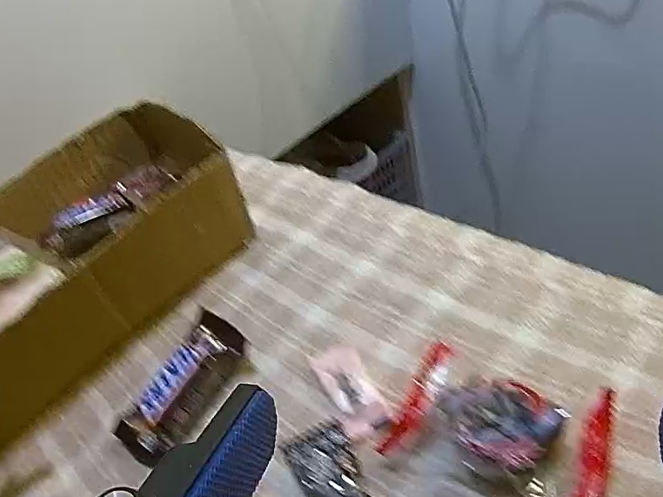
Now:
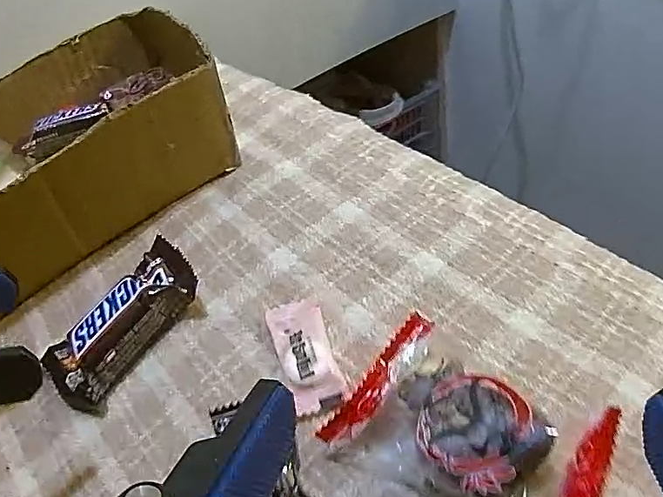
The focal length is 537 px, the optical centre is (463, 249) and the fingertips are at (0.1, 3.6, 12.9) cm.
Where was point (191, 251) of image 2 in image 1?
[233, 319]
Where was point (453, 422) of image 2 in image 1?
[485, 418]
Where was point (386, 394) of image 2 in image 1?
[427, 410]
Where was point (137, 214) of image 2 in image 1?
[171, 292]
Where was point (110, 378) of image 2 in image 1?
[180, 433]
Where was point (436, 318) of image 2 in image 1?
[454, 344]
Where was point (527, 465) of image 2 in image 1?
[548, 442]
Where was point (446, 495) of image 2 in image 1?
[488, 480]
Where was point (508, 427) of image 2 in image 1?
[529, 415]
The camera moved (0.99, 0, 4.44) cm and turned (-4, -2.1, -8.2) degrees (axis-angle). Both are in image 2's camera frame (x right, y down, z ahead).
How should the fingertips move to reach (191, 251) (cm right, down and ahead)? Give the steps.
Same point in image 1: (233, 319)
Lens distortion: too large to triangulate
Depth by eye ≈ 22.8 cm
Right of the camera ≈ -12.7 cm
Down from the camera ≈ 0.1 cm
From the fingertips = (right, down, depth) − fingertips = (-12.7, 0.1, 22.8) − (0.1, 3.6, 12.9) = (-12.8, -3.5, 9.9) cm
Between the fingers? no
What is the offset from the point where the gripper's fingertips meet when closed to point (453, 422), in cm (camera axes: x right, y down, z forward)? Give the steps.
Same point in image 1: (485, 418)
Lens distortion: small
Corrected for the turn = (485, 418) rotated by (4, 2.1, 8.2) degrees = (483, 381)
Disparity in y = 381 − 422 = -41 px
Pixels from centre = 381 − 249 = 132 px
Depth = (focal length × move down − pixels from centre × move ahead) / disparity = (537 × 0 − 132 × 4.44) / (-41) = (0 − 586.08) / (-41) = -586.08 / (-41) = 14.3 cm
Right of the camera ≈ -0.3 cm
Down from the camera ≈ 4.8 cm
From the fingertips = (right, down, depth) − fingertips = (-0.3, 4.8, 14.3) − (0.1, 3.6, 12.9) = (-0.4, 1.2, 1.4) cm
Between the fingers? maybe
